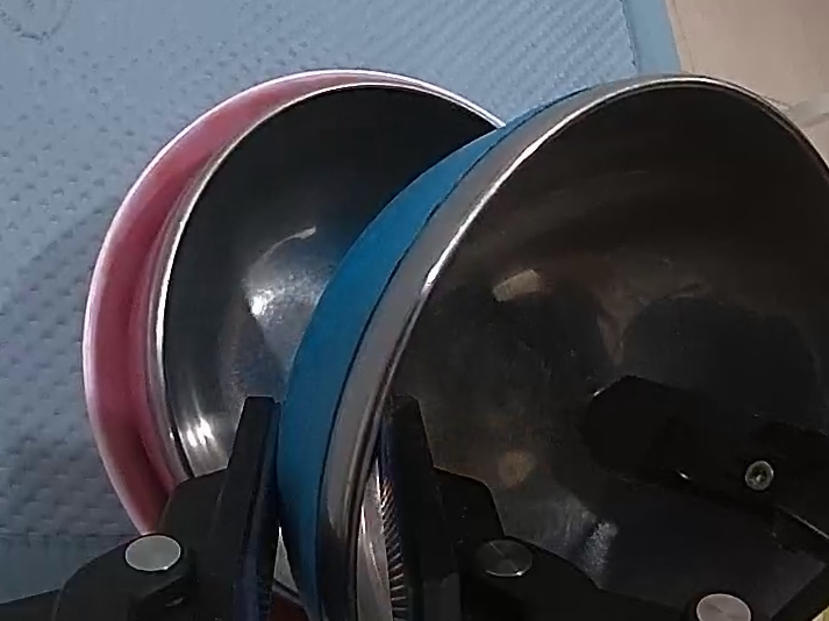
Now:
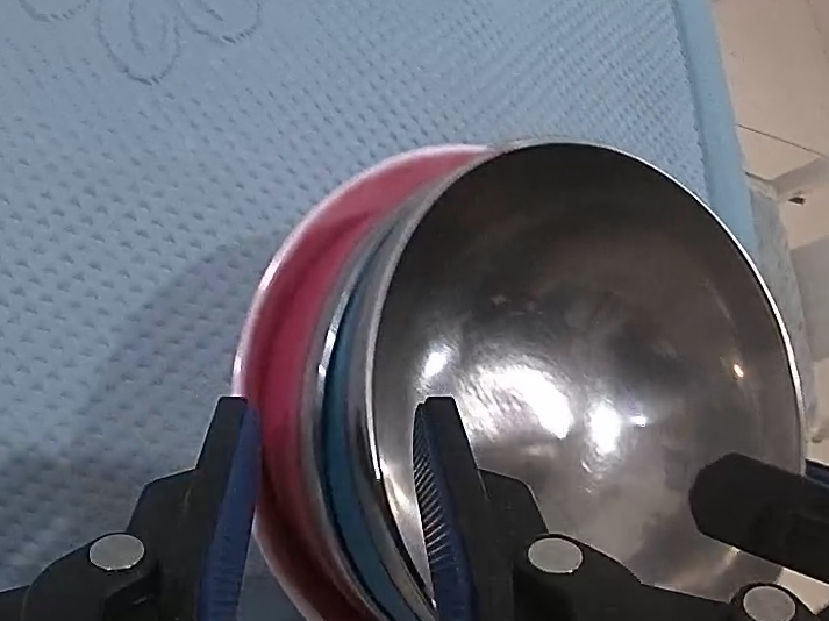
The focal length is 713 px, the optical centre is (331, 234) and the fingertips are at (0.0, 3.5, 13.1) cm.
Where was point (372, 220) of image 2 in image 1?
[222, 149]
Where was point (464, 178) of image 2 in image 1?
[297, 107]
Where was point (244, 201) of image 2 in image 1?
[134, 150]
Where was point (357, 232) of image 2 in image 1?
[202, 164]
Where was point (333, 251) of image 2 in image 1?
[185, 187]
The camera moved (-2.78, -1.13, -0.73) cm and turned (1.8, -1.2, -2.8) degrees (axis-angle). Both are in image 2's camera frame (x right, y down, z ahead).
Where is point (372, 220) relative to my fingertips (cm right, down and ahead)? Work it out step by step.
Match in image 1: (222, 149)
Lens distortion: small
Without the rotation = (222, 149) rotated by (-1.8, 1.2, 2.8) degrees = (241, 167)
Shift in x = 241 − 372 = -131 px
Pixels from centre = 241 − 331 = -90 px
Depth = (focal length × move right − pixels from centre × move ahead) / shift = (713 × (-2.78) − (-90) × (-0.73)) / (-131) = (-1982.14 − 65.7) / (-131) = -2047.84 / (-131) = 15.6 cm
Right of the camera = (x − centre x) × depth / focal length = (372 − 331) × 15.6 / 713 = 0.9 cm
Down from the camera = (y − centre y) × depth / focal length = (220 − 234) × 15.6 / 713 = -0.3 cm
Offset = (right, down, depth) − fingertips = (0.9, -0.3, 15.6) − (0.0, 3.5, 13.1) = (0.9, -3.8, 2.5) cm
Between the fingers? no
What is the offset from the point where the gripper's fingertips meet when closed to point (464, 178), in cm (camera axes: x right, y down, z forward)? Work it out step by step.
Match in image 1: (297, 107)
Lens distortion: small
Without the rotation = (297, 107) rotated by (-1.8, 1.2, 2.8) degrees = (318, 129)
Shift in x = 318 − 464 = -146 px
Pixels from centre = 318 − 331 = -13 px
Depth = (focal length × move right − pixels from centre × move ahead) / shift = (713 × (-2.78) − (-13) × (-0.73)) / (-146) = (-1982.14 − 9.49) / (-146) = -1991.63 / (-146) = 13.6 cm
Right of the camera = (x − centre x) × depth / focal length = (464 − 331) × 13.6 / 713 = 2.5 cm
Down from the camera = (y − centre y) × depth / focal length = (178 − 234) × 13.6 / 713 = -1.1 cm
Offset = (right, down, depth) − fingertips = (2.5, -1.1, 13.6) − (0.0, 3.5, 13.1) = (2.5, -4.6, 0.5) cm
Between the fingers? no
